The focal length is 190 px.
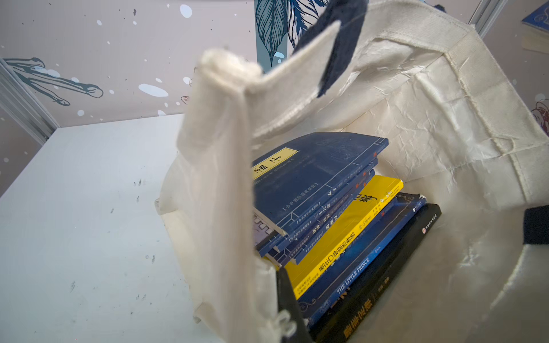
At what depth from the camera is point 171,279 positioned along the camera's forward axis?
0.264 metres

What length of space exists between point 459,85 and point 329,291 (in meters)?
0.211

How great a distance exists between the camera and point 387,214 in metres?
0.212

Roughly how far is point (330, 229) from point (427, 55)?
0.164m

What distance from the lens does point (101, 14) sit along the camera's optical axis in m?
0.397

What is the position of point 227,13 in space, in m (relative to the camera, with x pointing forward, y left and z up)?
(0.446, 0.108, 0.336)

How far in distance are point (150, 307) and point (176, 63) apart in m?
0.488

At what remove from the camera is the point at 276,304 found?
6.5 cm

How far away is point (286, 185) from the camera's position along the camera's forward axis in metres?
0.167

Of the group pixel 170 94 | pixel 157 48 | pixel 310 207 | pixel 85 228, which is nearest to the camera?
pixel 310 207

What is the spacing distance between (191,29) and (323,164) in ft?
1.539

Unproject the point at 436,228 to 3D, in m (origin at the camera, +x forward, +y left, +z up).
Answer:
(0.223, -0.189, -0.066)

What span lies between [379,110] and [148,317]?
378mm

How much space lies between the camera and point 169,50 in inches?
18.33

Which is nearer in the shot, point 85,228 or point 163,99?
point 85,228

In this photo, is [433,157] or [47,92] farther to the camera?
[47,92]

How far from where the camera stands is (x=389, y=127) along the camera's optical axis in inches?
9.68

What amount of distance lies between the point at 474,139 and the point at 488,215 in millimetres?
79

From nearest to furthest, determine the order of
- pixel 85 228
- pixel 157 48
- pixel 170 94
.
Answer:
pixel 85 228 < pixel 157 48 < pixel 170 94

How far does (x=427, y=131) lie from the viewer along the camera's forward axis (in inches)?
8.65

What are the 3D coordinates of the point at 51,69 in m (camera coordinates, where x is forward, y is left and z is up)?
(0.435, 0.505, 0.209)

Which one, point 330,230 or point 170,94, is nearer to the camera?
point 330,230

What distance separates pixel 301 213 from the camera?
139mm
